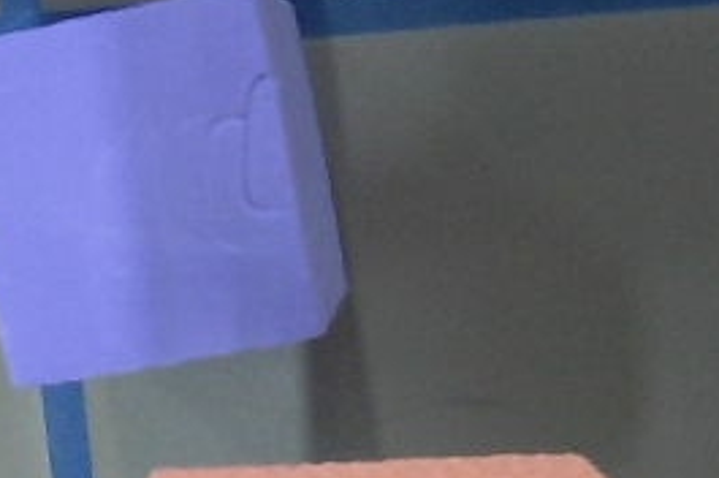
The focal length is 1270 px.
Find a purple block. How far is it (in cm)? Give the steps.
Location: (139, 145)
Endpoints: (109, 14), (183, 359)
Size in the image = √((183 - 109)² + (359 - 14)²) = 353 px
Real size ≈ 6.0 cm
Distance = focal length × real size / size in the image = 1270 × 6.0 / 353 = 21.6 cm
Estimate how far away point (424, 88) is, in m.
0.27
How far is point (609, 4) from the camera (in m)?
0.26
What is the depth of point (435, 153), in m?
0.27
